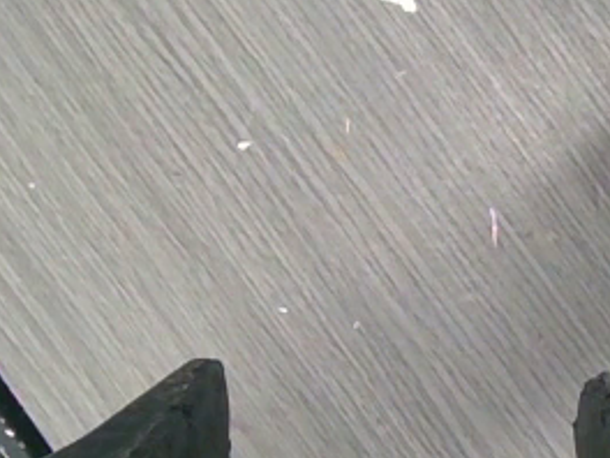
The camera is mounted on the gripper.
Estimate the distance between the camera and point [149, 403]. Give it in centimetres. Just the number. 13.0
Estimate the distance between the camera and point [262, 250]. Give it in centimetres. Just the number. 29.8
Estimate the distance between the camera and point [562, 426]. Give it in centimetres. Just the number. 26.9
